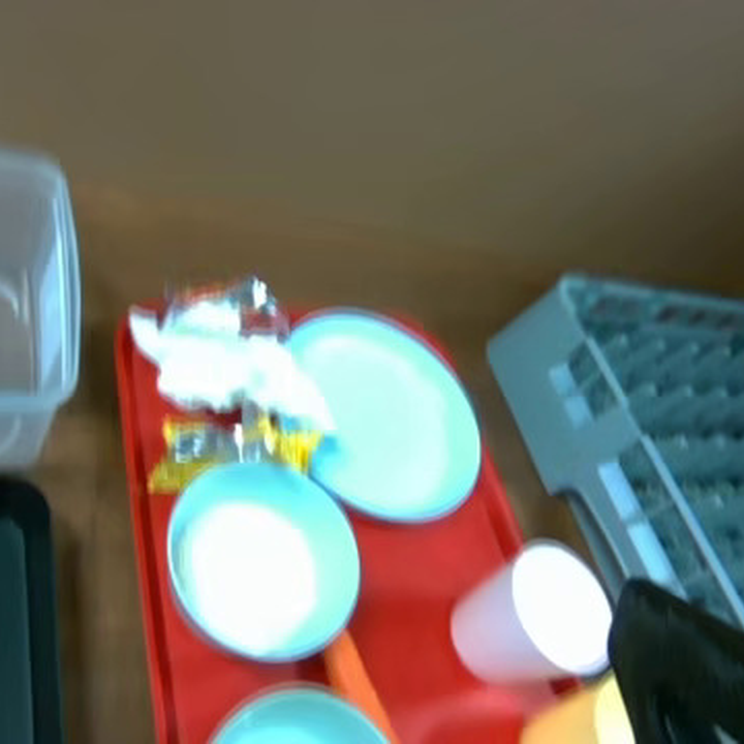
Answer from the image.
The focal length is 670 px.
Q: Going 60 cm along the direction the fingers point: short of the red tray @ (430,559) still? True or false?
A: False
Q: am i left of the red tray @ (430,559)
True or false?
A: True
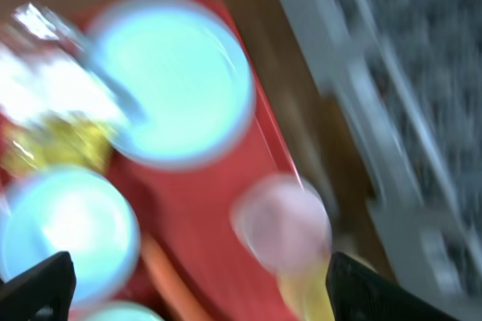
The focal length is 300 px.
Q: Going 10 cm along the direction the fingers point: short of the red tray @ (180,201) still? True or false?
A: True
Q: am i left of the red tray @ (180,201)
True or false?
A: False
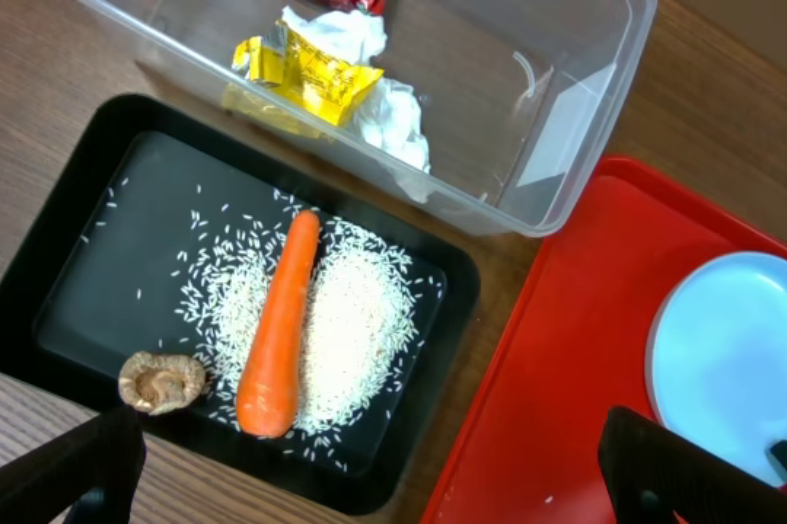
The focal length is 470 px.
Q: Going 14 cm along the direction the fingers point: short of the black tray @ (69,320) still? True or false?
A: True
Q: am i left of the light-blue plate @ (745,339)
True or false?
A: True
